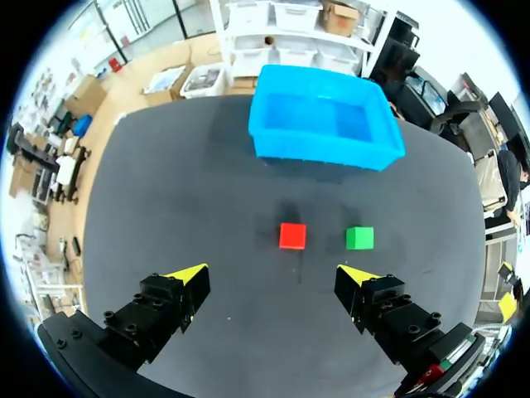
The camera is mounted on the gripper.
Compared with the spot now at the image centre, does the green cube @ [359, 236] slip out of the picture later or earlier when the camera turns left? earlier
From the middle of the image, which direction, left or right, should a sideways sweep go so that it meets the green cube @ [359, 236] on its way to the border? right
